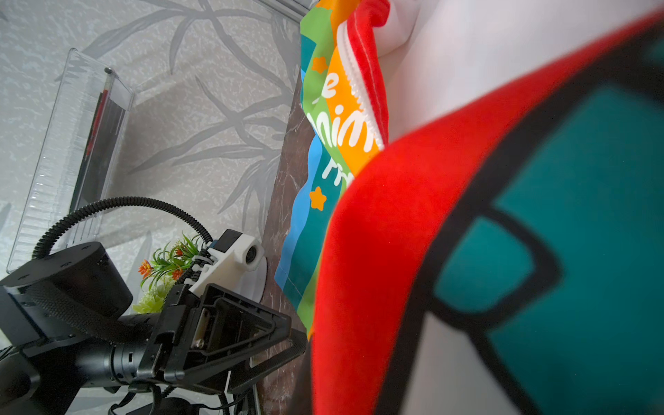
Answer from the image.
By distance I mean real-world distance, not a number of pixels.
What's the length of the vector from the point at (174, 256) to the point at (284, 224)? Approximately 7.7 inches
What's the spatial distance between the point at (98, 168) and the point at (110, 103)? Approximately 4.6 inches
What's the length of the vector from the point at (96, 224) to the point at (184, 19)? Approximately 18.4 inches
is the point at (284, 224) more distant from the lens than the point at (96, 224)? No
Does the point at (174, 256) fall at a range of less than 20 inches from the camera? Yes
